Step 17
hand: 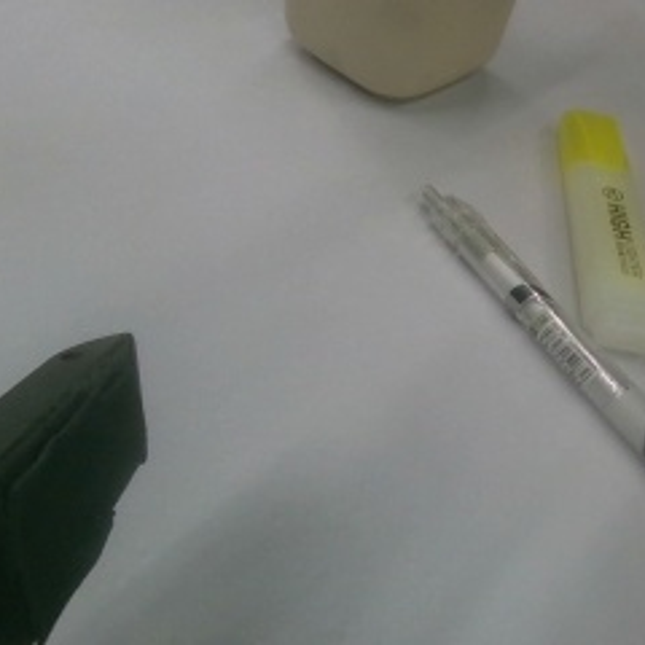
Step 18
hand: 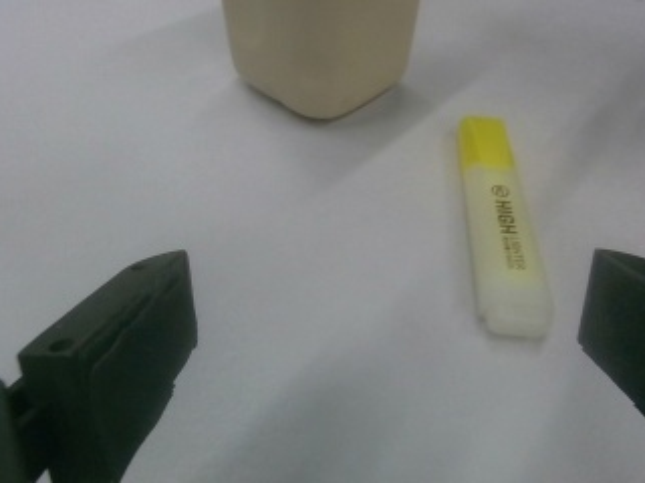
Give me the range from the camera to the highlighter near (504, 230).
17.0 centimetres
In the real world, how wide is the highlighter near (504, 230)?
2.3 centimetres
